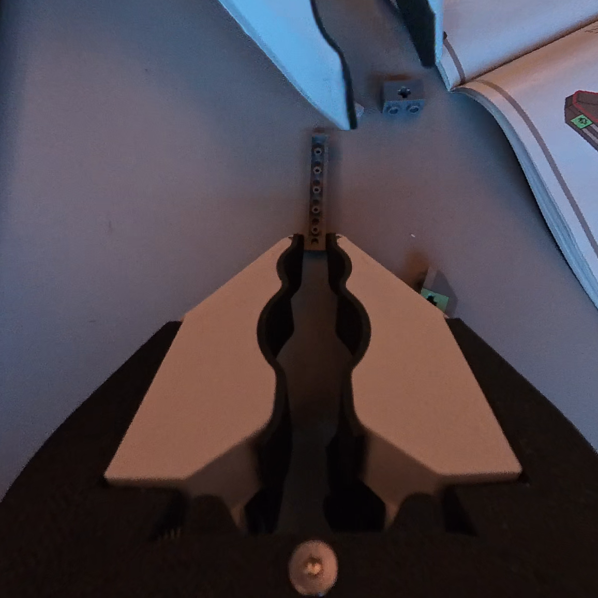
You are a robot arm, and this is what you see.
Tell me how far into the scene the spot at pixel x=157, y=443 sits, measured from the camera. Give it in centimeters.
7.2 cm or so.
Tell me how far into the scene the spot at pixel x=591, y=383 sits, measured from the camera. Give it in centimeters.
13.9 cm or so.
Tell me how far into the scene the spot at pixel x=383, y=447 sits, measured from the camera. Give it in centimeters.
6.9 cm or so.
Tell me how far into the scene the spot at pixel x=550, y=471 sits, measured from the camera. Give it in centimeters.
6.4 cm or so.
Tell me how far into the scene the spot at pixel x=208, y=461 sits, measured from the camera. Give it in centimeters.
6.8 cm or so.
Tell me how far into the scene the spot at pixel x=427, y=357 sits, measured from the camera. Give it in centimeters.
8.5 cm or so.
